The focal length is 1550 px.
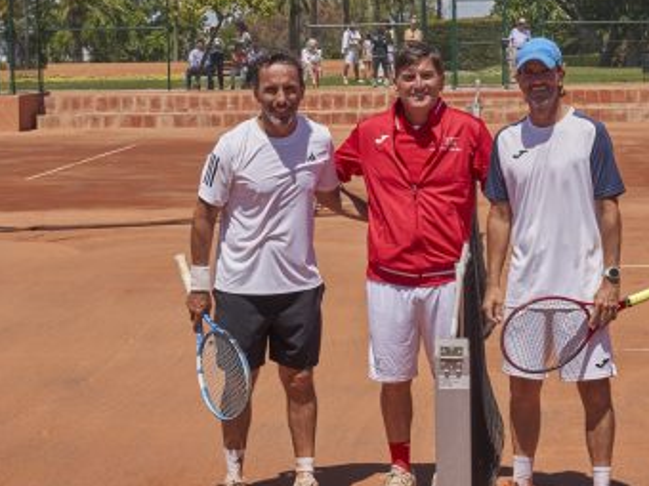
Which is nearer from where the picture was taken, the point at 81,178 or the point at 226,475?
the point at 226,475

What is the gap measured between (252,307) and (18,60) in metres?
33.3

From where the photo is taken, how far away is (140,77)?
4824 centimetres

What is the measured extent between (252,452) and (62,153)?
19693 millimetres

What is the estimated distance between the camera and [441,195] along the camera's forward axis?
233 inches

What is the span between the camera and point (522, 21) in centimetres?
3276

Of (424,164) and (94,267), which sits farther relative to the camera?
(94,267)

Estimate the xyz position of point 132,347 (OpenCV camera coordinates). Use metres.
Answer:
(-1.17, 0.64, 9.50)

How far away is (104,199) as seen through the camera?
18.4m

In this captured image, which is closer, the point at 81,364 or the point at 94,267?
the point at 81,364

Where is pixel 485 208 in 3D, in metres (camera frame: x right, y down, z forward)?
(1.72, -0.37, 16.49)

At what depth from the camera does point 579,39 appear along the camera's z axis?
37006 mm

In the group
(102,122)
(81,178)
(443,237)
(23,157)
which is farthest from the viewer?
(102,122)

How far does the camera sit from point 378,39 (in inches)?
1382

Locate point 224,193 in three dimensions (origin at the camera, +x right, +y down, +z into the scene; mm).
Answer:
(-389, -193, 6053)

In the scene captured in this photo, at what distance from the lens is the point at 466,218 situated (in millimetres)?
6006

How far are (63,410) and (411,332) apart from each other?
2.61 meters

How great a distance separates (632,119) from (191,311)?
86.3ft

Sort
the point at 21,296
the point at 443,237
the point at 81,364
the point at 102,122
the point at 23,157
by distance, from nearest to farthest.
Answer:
the point at 443,237 → the point at 81,364 → the point at 21,296 → the point at 23,157 → the point at 102,122

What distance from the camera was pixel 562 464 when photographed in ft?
22.0

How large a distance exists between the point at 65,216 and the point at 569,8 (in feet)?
72.1

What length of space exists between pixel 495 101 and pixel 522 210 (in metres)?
26.5

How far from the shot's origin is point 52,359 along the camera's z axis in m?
9.25
